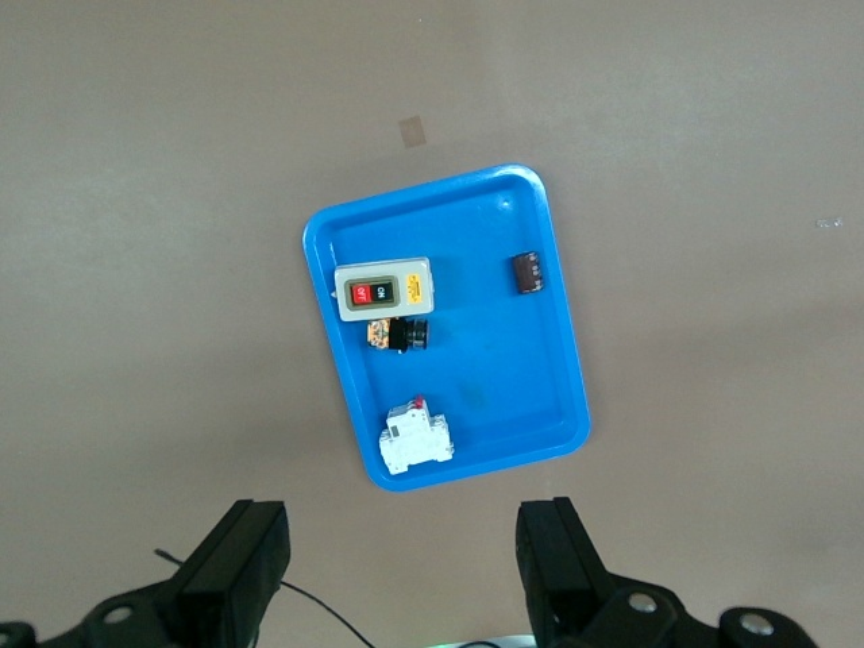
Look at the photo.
Measured side to side, is the blue tray at (500, 370) larger than 10 centimeters?
[1] No
[2] Yes
[2]
At what distance from the camera does the blue tray at (500, 370) appear?
[1] 61.7 centimeters
[2] 43.9 centimeters
[3] 121.7 centimeters
[4] 86.6 centimeters
[1]
